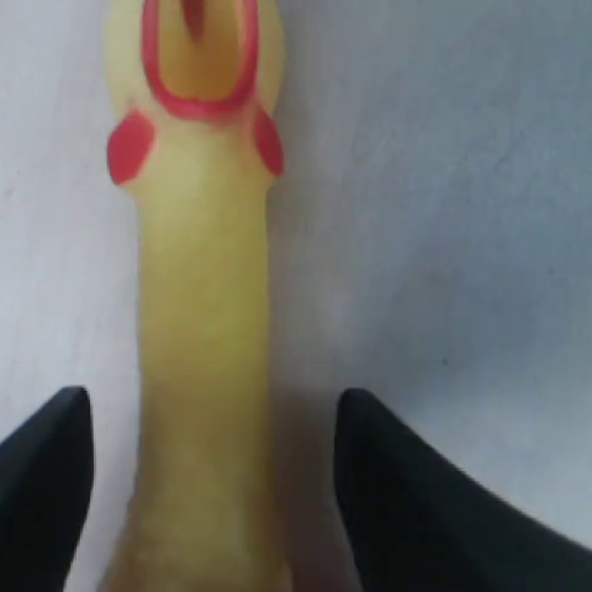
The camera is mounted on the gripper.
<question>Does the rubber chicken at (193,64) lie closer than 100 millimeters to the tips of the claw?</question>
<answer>Yes</answer>
